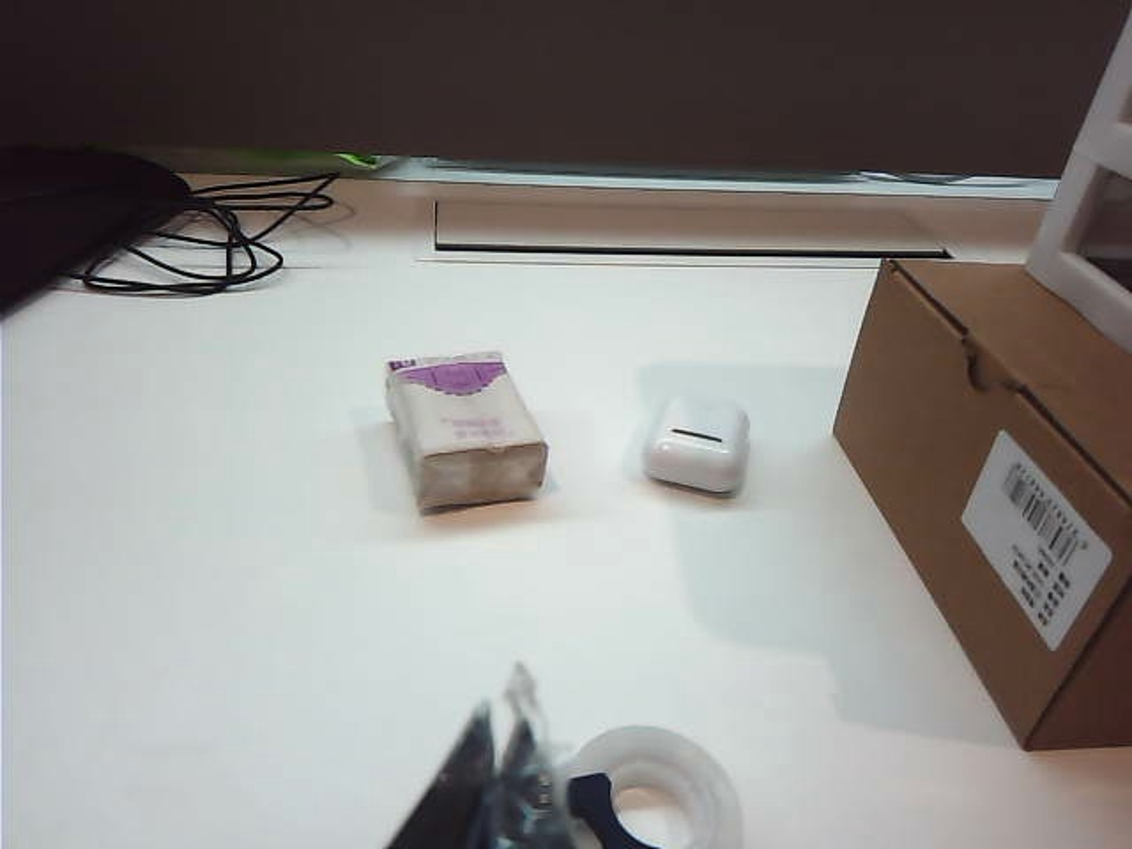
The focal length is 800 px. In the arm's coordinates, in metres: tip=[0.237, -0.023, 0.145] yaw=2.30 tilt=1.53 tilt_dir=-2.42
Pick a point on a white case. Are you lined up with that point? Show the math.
White case: at (699, 443)
Where the gripper would land if lowered straight down: below the picture
Offset right in the picture ≈ 0.061 m
Offset up in the picture ≈ 0.220 m
Picture right, in the arm's axes = (cos(yaw), sin(yaw)) = (cos(2.30), sin(2.30)) = (-0.666, 0.746)
Picture up, in the arm's axes = (-sin(yaw), cos(yaw)) = (-0.746, -0.666)
Move = offset right × picture right + offset up × picture up = 0.061 × (-0.666, 0.746) + 0.220 × (-0.746, -0.666) = (-0.205, -0.101) m
Goal = tip + move = (0.237, -0.023) + (-0.205, -0.101) = (0.032, -0.124) m
Distance to move = √((-0.205)² + (-0.101)²) = 0.229 m
Lined up (within 0.02 m)? 0.229 ≥ 0.02, so no
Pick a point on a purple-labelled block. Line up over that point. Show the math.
Purple-labelled block: at (462, 428)
Where the gripper would land if lowered straight down: below the picture
Offset right in the picture ≈ -0.035 m
Offset up in the picture ≈ 0.208 m
Picture right, in the arm's axes = (cos(yaw), sin(yaw)) = (cos(2.30), sin(2.30)) = (-0.666, 0.746)
Picture up, in the arm's axes = (-sin(yaw), cos(yaw)) = (-0.746, -0.666)
Move = offset right × picture right + offset up × picture up = -0.035 × (-0.666, 0.746) + 0.208 × (-0.746, -0.666) = (-0.132, -0.165) m
Goal = tip + move = (0.237, -0.023) + (-0.132, -0.165) = (0.105, -0.188) m
Distance to move = √((-0.132)² + (-0.165)²) = 0.211 m
Lined up already (within 0.02 m)? 0.211 ≥ 0.02, so no
